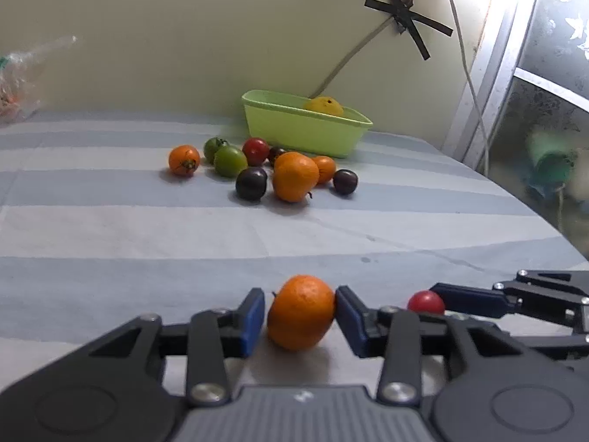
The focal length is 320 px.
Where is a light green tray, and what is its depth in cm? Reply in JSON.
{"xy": [277, 118], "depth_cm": 37.9}
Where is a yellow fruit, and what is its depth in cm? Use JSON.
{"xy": [326, 105], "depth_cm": 47.1}
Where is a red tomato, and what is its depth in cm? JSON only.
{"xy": [256, 148], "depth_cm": 32.1}
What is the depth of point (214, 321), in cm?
9.7
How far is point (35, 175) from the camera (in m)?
0.220
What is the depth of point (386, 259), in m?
0.245
